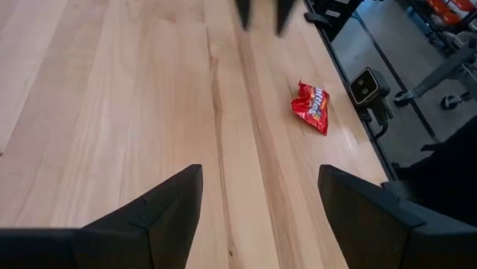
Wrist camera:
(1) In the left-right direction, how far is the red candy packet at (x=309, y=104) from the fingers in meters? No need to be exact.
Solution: In the left-right direction, the red candy packet at (x=309, y=104) is displaced from the claw by 0.08m right.
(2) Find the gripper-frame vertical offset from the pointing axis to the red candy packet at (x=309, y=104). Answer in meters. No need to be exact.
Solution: In gripper coordinates, the vertical correction needed to align with the red candy packet at (x=309, y=104) is 0.03m down.
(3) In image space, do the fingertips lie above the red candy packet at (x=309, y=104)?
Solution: No.
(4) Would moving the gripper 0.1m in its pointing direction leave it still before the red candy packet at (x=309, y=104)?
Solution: Yes.
